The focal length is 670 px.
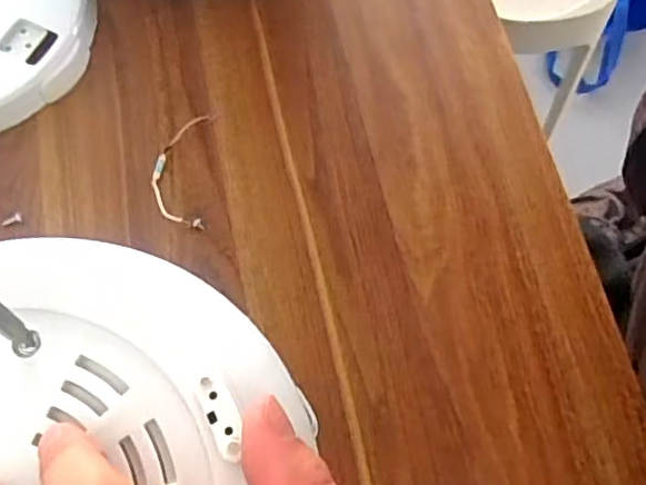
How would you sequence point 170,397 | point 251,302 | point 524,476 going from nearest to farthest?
1. point 170,397
2. point 524,476
3. point 251,302

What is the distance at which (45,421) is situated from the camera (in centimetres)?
21.3

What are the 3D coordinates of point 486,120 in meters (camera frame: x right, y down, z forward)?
(0.115, -0.086, 0.470)

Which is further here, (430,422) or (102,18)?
(102,18)

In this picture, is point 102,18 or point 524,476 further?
point 102,18

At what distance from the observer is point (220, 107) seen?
1.547ft

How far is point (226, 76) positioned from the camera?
0.482 meters

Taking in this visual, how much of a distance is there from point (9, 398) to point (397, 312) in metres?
0.252

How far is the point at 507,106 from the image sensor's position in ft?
1.560

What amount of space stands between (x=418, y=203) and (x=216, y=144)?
144 millimetres

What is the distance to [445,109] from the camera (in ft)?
1.561

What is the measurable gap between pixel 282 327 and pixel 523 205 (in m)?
0.180

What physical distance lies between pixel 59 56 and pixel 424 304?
0.304 metres

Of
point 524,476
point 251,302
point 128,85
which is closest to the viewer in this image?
point 524,476

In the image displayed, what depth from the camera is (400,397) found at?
1.314ft

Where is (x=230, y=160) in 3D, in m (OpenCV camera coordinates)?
(-0.063, -0.056, 0.456)

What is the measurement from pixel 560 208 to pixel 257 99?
0.731 feet

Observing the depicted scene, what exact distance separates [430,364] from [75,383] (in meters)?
0.241

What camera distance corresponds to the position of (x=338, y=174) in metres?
0.457

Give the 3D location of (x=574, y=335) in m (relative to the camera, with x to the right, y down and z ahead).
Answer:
(0.156, 0.058, 0.416)

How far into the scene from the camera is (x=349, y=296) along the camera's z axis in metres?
0.425

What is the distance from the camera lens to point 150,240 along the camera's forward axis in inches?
17.51

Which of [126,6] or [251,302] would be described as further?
[126,6]
